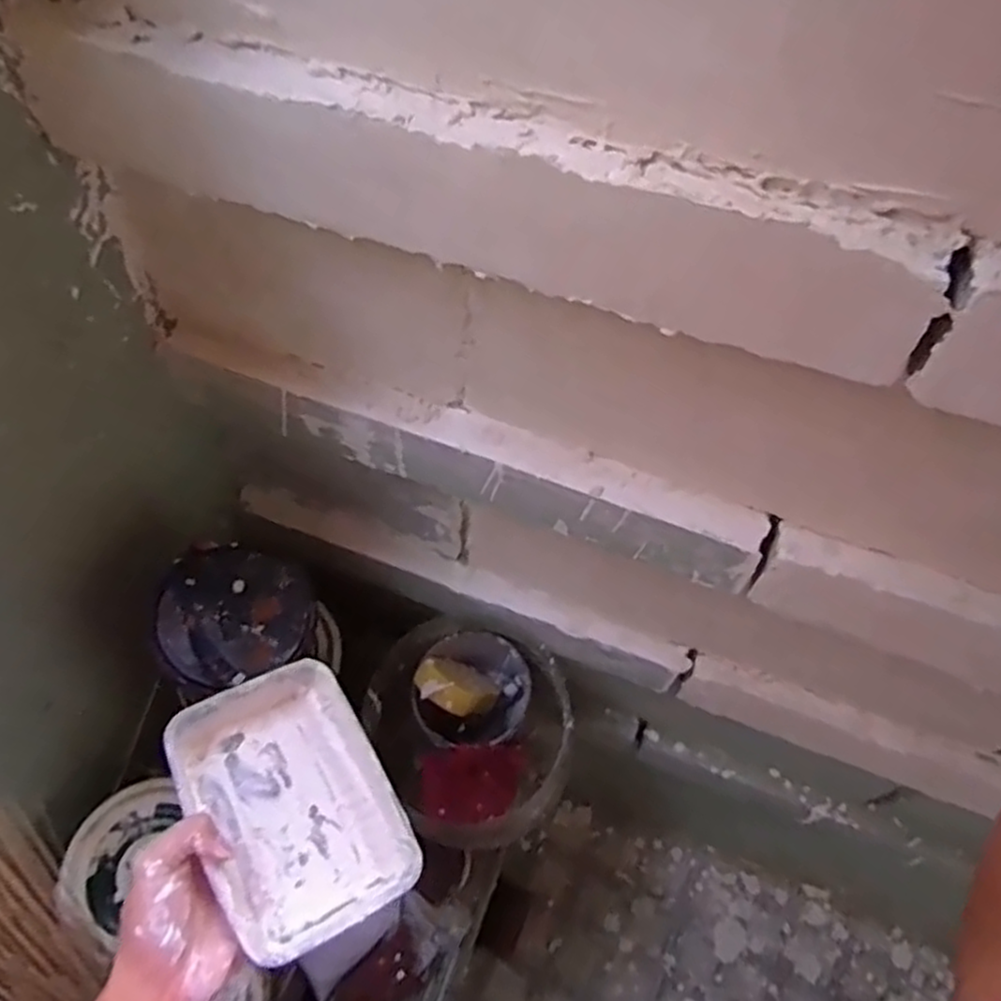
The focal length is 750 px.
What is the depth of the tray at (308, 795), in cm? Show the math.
Edge pixels: (226, 689), (343, 932)
Physical size ≈ 17.8 cm
Size in the image = √((343 - 226)² + (932 - 689)²) = 270 px
Distance = focal length · physical size / size in the image = 750 · 17.8 / 270 = 49.4 cm
